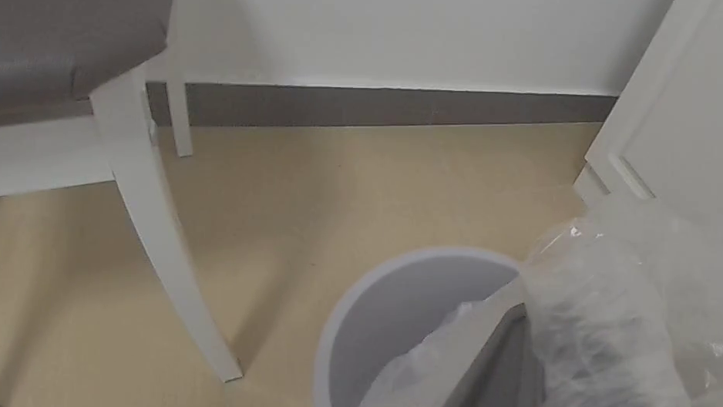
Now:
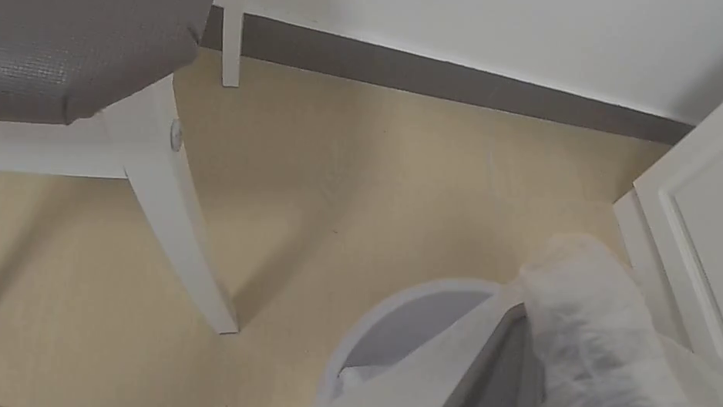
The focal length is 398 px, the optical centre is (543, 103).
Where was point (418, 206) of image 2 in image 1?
[388, 225]
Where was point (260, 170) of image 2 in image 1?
[230, 224]
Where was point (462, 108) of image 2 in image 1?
[408, 130]
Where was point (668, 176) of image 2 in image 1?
[613, 141]
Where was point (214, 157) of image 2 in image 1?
[185, 222]
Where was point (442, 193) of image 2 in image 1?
[407, 208]
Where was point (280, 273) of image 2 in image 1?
[271, 312]
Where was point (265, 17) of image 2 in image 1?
[206, 83]
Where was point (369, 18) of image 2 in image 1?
[302, 63]
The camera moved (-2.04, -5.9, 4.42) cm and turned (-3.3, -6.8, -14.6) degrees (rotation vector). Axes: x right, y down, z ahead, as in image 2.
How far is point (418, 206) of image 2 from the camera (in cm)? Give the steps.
Match in image 1: (388, 225)
Lens distortion: too large to triangulate
Depth ≈ 58.8 cm
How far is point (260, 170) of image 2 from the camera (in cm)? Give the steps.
Match in image 1: (230, 224)
Lens distortion: too large to triangulate
Depth ≈ 47.9 cm
